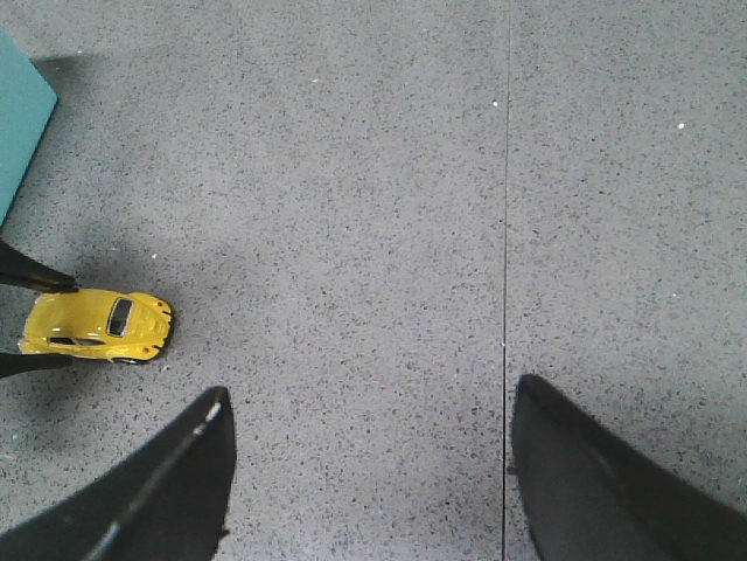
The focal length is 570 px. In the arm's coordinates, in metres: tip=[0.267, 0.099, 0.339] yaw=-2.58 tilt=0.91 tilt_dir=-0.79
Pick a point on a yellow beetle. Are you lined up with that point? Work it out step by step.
Yellow beetle: at (110, 326)
Where the gripper would land, going straight down: (499, 529)
Offset right in the image: about -0.224 m
Offset up in the image: about 0.121 m
Image right, in the arm's axes = (cos(yaw), sin(yaw)) = (cos(-2.58), sin(-2.58)) = (-0.846, -0.533)
Image up, in the arm's axes = (-sin(yaw), cos(yaw)) = (0.533, -0.846)
Move = offset right * image right + offset up * image up = -0.224 * (-0.846, -0.533) + 0.121 * (0.533, -0.846) = (0.254, 0.017) m
Goal = tip + move = (0.267, 0.099) + (0.254, 0.017) = (0.521, 0.116) m
Length of the move = sqrt(0.254^2 + 0.017^2) = 0.255 m
Lined up (within 0.02 m)? 0.255 >= 0.02, so no
